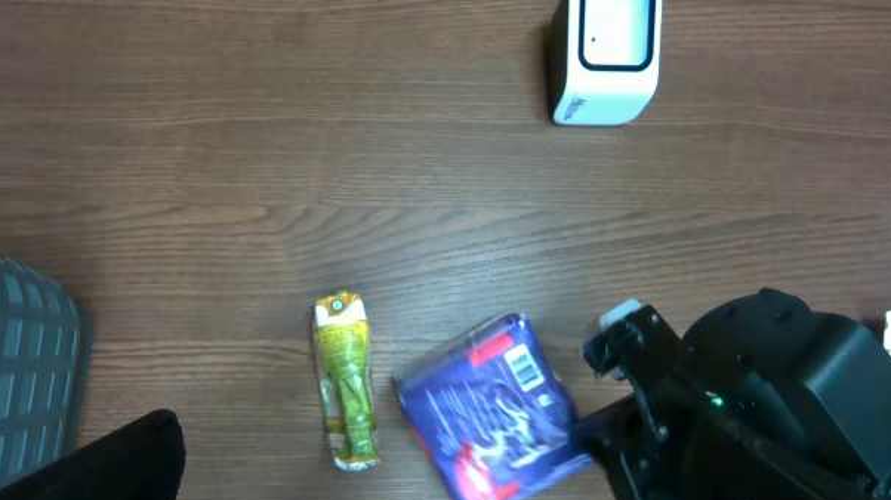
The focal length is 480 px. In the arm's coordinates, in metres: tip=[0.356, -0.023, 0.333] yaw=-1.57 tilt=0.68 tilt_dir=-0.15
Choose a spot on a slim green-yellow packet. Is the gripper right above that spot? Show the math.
Slim green-yellow packet: pixel (341, 324)
Where the gripper would land: (380, 386)
Error right in the picture ≈ -0.034 m
Error up in the picture ≈ 0.049 m
Picture right, in the arm's axes = (cos(yaw), sin(yaw)) = (cos(-1.57), sin(-1.57)) = (0.001, -1.000)
Picture up, in the arm's axes = (-sin(yaw), cos(yaw)) = (1.000, 0.001)
Move = error right × picture right + error up × picture up = -0.034 × (0.001, -1.000) + 0.049 × (1.000, 0.001) = (0.049, 0.034) m
Goal = tip + move = (0.356, -0.023) + (0.049, 0.034) = (0.405, 0.011) m
Length of the move = √(0.049² + 0.034²) = 0.060 m
Lined up (within 0.02 m)? 0.060 ≥ 0.02, so no
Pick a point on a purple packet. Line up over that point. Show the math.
Purple packet: pixel (489, 409)
Where the gripper would land: (380, 386)
Error right in the picture ≈ 0.083 m
Error up in the picture ≈ -0.015 m
Picture right, in the arm's axes = (cos(yaw), sin(yaw)) = (cos(-1.57), sin(-1.57)) = (0.001, -1.000)
Picture up, in the arm's axes = (-sin(yaw), cos(yaw)) = (1.000, 0.001)
Move = error right × picture right + error up × picture up = 0.083 × (0.001, -1.000) + (-0.015) × (1.000, 0.001) = (-0.015, -0.083) m
Goal = tip + move = (0.356, -0.023) + (-0.015, -0.083) = (0.341, -0.106) m
Length of the move = √((-0.015)² + (-0.083)²) = 0.084 m
Already lined up (within 0.02 m)? 0.084 ≥ 0.02, so no
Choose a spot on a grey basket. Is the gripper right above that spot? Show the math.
Grey basket: pixel (21, 332)
Where the gripper would land: (380, 386)
Error right in the picture ≈ -0.240 m
Error up in the picture ≈ 0.035 m
Picture right, in the arm's axes = (cos(yaw), sin(yaw)) = (cos(-1.57), sin(-1.57)) = (0.001, -1.000)
Picture up, in the arm's axes = (-sin(yaw), cos(yaw)) = (1.000, 0.001)
Move = error right × picture right + error up × picture up = -0.240 × (0.001, -1.000) + 0.035 × (1.000, 0.001) = (0.035, 0.240) m
Goal = tip + move = (0.356, -0.023) + (0.035, 0.240) = (0.391, 0.217) m
Length of the move = √(0.035² + 0.240²) = 0.243 m
Lined up (within 0.02 m)? 0.243 ≥ 0.02, so no
